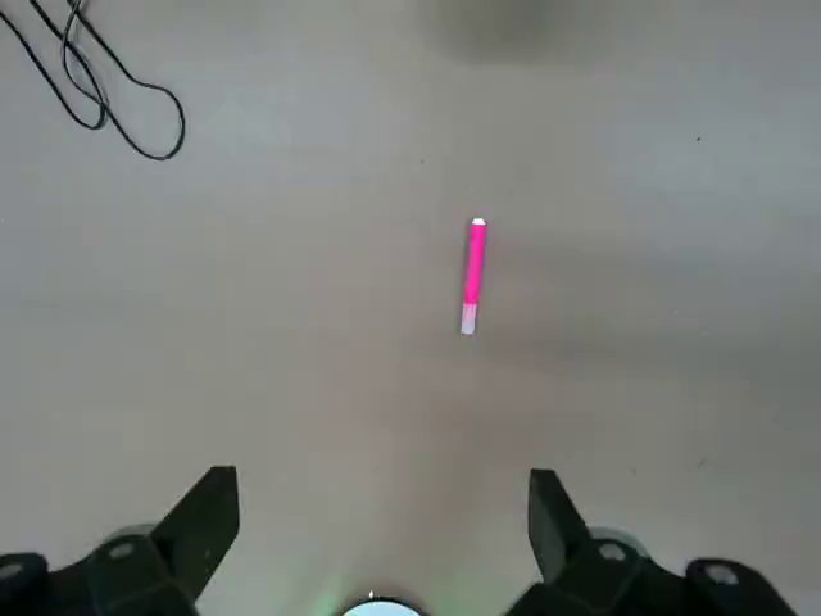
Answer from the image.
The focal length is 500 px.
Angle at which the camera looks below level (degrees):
76
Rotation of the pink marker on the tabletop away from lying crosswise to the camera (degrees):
86
